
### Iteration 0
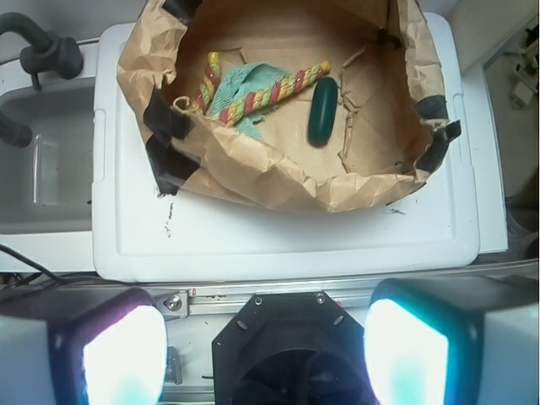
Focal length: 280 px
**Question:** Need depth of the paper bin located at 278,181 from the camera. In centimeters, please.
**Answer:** Approximately 19 cm.


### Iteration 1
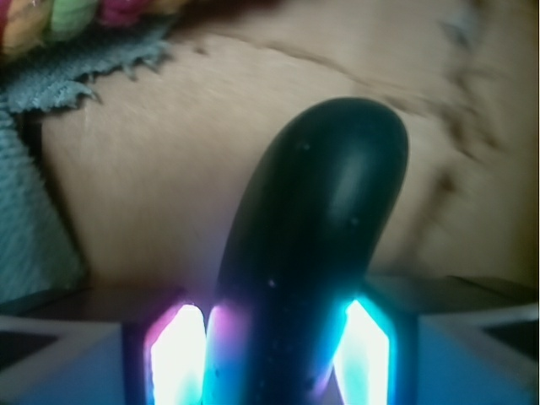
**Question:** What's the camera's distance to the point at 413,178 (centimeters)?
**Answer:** I'd estimate 7 cm.

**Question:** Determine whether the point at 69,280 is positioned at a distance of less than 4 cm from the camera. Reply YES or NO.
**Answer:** NO

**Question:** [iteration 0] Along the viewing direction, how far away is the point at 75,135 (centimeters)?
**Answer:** 33 cm.

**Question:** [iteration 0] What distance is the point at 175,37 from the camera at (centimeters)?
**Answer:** That's 22 cm.

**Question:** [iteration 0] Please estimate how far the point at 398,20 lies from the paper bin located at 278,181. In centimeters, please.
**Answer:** About 16 cm apart.

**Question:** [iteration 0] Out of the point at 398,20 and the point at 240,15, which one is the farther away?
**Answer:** The more distant is the point at 240,15.

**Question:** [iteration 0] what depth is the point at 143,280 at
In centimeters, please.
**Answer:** About 29 cm from the camera.

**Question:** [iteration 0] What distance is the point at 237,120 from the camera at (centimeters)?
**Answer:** It's roughly 28 cm from the lens.

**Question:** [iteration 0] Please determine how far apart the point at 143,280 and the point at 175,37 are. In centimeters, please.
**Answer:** Around 23 cm.

